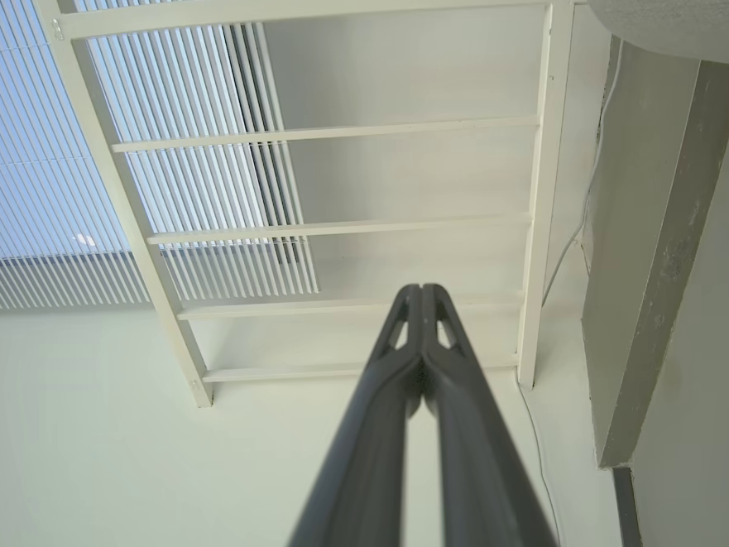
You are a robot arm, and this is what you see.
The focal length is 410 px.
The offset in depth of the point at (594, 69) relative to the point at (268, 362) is -0.30 meters.
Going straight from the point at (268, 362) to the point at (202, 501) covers 0.38 meters.
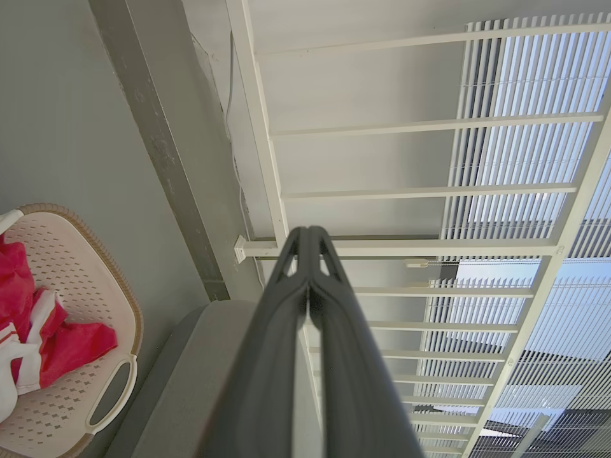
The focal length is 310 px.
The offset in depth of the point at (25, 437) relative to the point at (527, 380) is -1.16 meters.
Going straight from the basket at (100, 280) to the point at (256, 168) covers 0.75 meters.
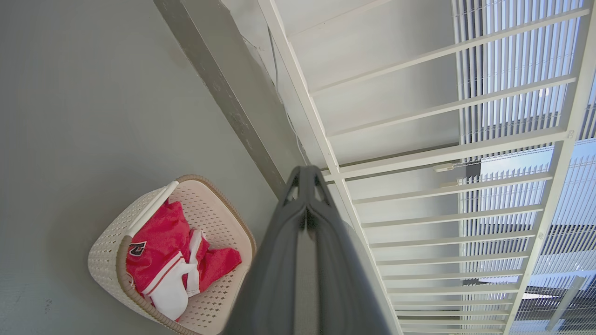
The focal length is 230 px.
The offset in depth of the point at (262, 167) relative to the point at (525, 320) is -0.61 meters.
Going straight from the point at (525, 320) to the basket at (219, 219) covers 2.30 meters.
